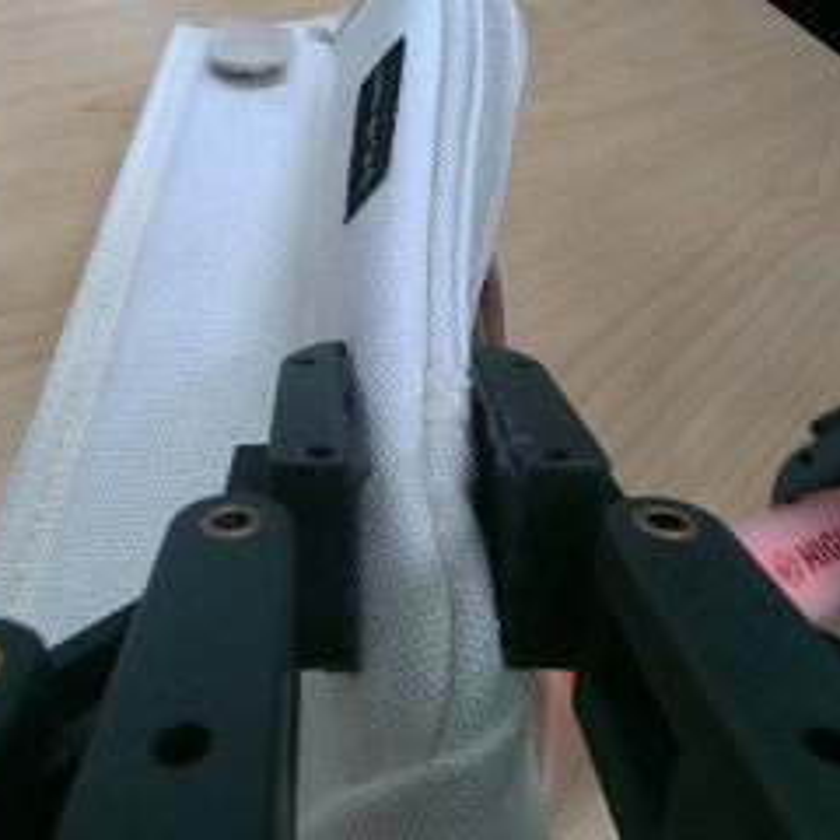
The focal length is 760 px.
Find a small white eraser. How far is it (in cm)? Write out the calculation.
Position in the image: (250, 47)
Endpoints: (212, 43), (288, 56)
Size in pixels = sqrt((288 - 212)^2 + (56 - 43)^2) = 77 px
Actual size: about 2.5 cm
Distance from the camera = focal length * actual size / size in pixels = 760 * 2.5 / 77 = 24.7 cm
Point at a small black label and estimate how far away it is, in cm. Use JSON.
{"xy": [376, 124], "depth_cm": 14.7}
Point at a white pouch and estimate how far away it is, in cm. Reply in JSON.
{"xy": [239, 211], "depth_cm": 21.3}
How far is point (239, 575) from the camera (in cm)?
6.8
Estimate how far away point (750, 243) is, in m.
0.32
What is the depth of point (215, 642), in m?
0.06
